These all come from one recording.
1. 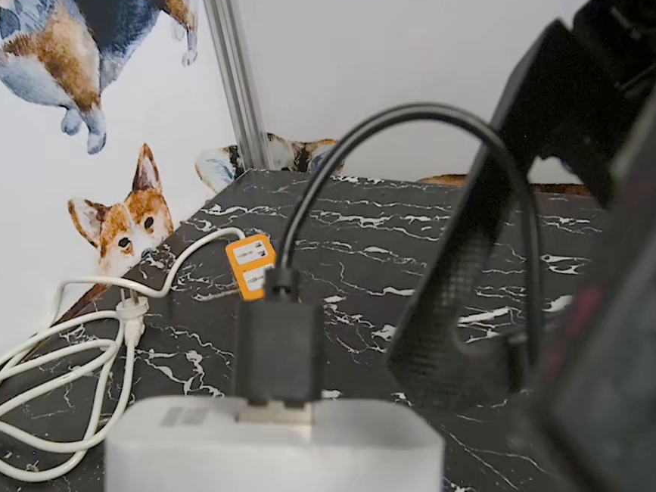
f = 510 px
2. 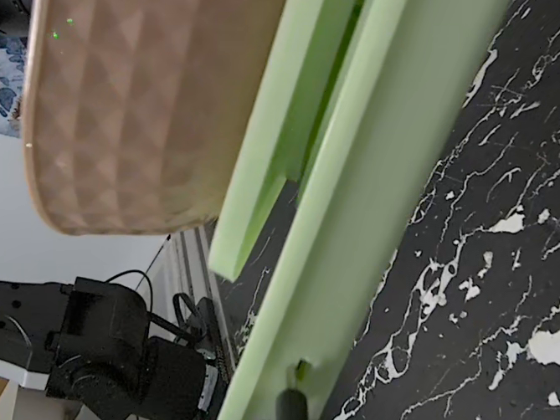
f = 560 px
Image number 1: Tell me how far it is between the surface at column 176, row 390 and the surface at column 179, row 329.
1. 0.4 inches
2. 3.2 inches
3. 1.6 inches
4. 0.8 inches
2
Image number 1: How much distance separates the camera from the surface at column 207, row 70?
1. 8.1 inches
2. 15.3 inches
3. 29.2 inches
3
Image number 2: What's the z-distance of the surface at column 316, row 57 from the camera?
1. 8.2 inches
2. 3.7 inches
2
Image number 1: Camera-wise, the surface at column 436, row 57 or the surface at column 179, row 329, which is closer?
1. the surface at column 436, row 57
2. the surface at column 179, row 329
2
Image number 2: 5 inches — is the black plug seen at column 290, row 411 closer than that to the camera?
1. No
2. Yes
2
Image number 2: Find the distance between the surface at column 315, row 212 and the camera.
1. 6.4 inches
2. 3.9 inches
2
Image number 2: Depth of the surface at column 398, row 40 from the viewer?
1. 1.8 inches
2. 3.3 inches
2
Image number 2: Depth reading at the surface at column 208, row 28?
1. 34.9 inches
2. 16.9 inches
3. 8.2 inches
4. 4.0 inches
4
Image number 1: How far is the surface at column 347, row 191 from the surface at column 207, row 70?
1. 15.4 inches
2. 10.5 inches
2
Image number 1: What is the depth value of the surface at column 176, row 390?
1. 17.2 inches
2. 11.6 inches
1
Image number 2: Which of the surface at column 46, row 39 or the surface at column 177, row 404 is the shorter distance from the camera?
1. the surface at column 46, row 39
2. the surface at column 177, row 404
1
